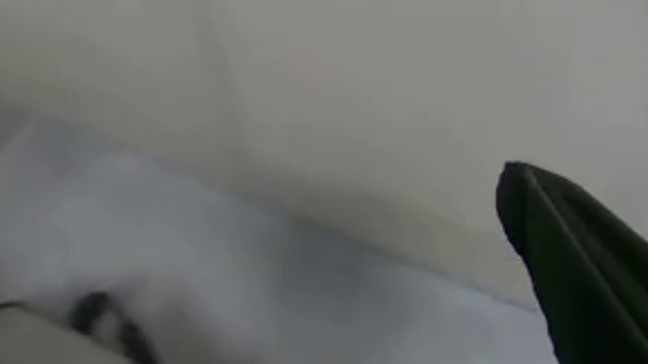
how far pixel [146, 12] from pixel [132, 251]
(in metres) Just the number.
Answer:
0.398
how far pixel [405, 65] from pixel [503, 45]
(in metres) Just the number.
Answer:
0.072
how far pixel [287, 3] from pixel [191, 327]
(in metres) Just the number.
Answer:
0.469
